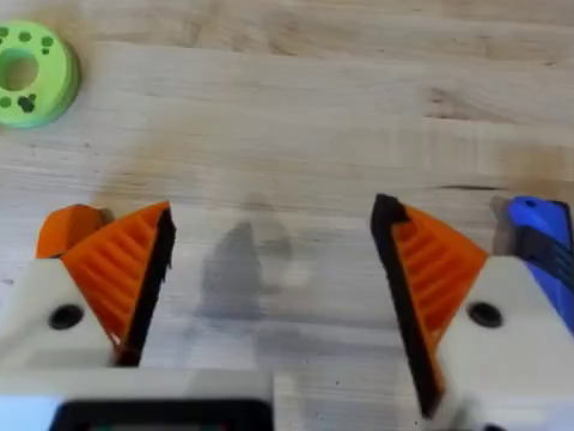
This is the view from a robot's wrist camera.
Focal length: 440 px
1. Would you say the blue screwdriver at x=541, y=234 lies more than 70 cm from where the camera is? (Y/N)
N
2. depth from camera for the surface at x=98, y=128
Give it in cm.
Approx. 36.3 cm
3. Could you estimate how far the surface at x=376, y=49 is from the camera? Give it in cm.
Approx. 38.5 cm
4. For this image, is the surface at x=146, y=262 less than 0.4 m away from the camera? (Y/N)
Y
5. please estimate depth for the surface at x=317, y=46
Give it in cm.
Approx. 38.2 cm
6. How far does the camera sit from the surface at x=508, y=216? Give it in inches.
Approx. 14.8 in
